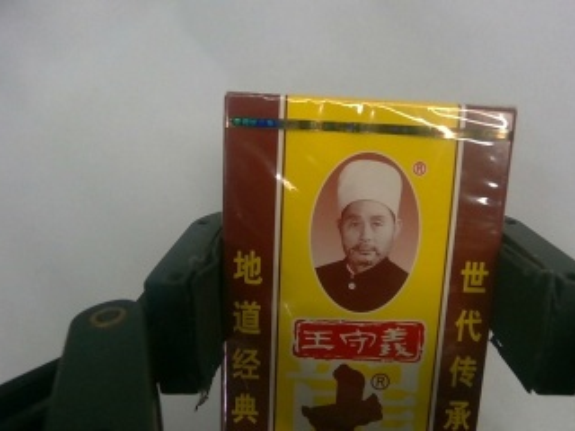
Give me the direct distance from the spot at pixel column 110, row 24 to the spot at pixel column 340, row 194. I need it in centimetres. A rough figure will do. 15
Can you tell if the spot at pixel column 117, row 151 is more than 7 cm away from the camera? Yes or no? yes
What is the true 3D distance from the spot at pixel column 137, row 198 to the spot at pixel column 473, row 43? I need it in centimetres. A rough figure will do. 15
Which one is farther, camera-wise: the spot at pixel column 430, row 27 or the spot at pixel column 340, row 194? spot at pixel column 430, row 27
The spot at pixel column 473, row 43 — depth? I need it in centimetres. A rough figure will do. 15
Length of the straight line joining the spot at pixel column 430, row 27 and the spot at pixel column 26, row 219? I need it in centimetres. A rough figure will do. 18
